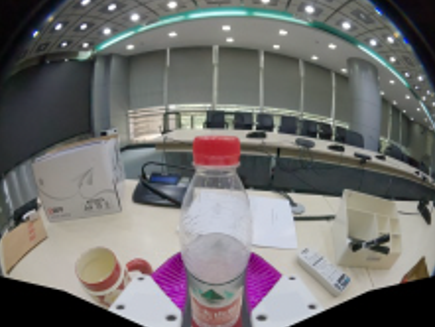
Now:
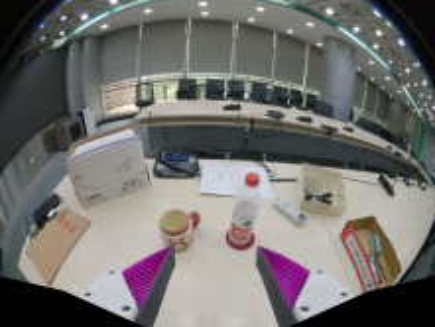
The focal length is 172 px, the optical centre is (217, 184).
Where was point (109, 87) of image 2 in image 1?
[137, 113]
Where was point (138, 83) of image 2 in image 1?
[166, 111]
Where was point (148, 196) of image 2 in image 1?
[112, 223]
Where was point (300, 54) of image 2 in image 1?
[326, 83]
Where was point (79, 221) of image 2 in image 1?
[40, 232]
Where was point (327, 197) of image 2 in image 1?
[384, 243]
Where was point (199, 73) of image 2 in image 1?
[228, 105]
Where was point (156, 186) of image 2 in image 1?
[127, 212]
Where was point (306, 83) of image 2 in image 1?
[334, 116]
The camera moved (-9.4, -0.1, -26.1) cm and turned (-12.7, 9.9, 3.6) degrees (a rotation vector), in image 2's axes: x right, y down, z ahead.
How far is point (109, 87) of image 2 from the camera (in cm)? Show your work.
Match in image 1: (137, 113)
Lens distortion: too large to triangulate
Depth ~ 370.9 cm
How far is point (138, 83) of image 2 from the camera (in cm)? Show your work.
Match in image 1: (166, 111)
Lens distortion: too large to triangulate
Depth ~ 392.8 cm
